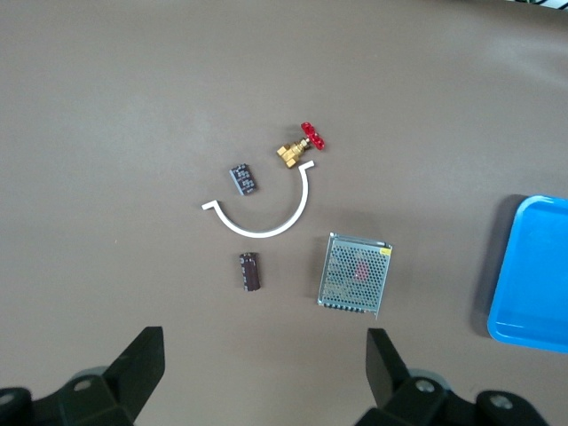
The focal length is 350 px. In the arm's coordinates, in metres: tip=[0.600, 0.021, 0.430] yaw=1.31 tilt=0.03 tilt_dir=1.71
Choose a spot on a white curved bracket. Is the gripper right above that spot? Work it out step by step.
White curved bracket: at (285, 226)
Where the gripper would land: (275, 234)
Gap right in the picture: about 0.017 m
Gap up in the picture: about 0.014 m
Picture right, in the arm's axes = (cos(yaw), sin(yaw)) = (cos(1.31), sin(1.31)) = (0.258, 0.966)
Picture up, in the arm's axes = (-sin(yaw), cos(yaw)) = (-0.966, 0.258)
Move = gap right * picture right + gap up * picture up = 0.017 * (0.258, 0.966) + 0.014 * (-0.966, 0.258) = (-0.009, 0.020) m
Goal = tip + move = (0.600, 0.021) + (-0.009, 0.020) = (0.591, 0.041) m
Length of the move = sqrt((-0.009)^2 + 0.020^2) = 0.022 m
Lined up (within 0.02 m)? 0.022 >= 0.02, so no
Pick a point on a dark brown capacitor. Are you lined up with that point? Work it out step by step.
Dark brown capacitor: at (249, 268)
Where the gripper would land: (275, 234)
Gap right in the picture: about -0.045 m
Gap up in the picture: about -0.057 m
Picture right, in the arm's axes = (cos(yaw), sin(yaw)) = (cos(1.31), sin(1.31)) = (0.258, 0.966)
Picture up, in the arm's axes = (-sin(yaw), cos(yaw)) = (-0.966, 0.258)
Move = gap right * picture right + gap up * picture up = -0.045 * (0.258, 0.966) + (-0.057) * (-0.966, 0.258) = (0.043, -0.058) m
Goal = tip + move = (0.600, 0.021) + (0.043, -0.058) = (0.643, -0.037) m
Length of the move = sqrt(0.043^2 + (-0.058)^2) = 0.072 m
Lined up (within 0.02 m)? 0.072 >= 0.02, so no
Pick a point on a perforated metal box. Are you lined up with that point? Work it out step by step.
Perforated metal box: at (356, 266)
Where the gripper would land: (275, 234)
Gap right in the picture: about 0.134 m
Gap up in the picture: about -0.054 m
Picture right, in the arm's axes = (cos(yaw), sin(yaw)) = (cos(1.31), sin(1.31)) = (0.258, 0.966)
Picture up, in the arm's axes = (-sin(yaw), cos(yaw)) = (-0.966, 0.258)
Move = gap right * picture right + gap up * picture up = 0.134 * (0.258, 0.966) + (-0.054) * (-0.966, 0.258) = (0.087, 0.116) m
Goal = tip + move = (0.600, 0.021) + (0.087, 0.116) = (0.687, 0.137) m
Length of the move = sqrt(0.087^2 + 0.116^2) = 0.145 m
Lined up (within 0.02 m)? 0.145 >= 0.02, so no
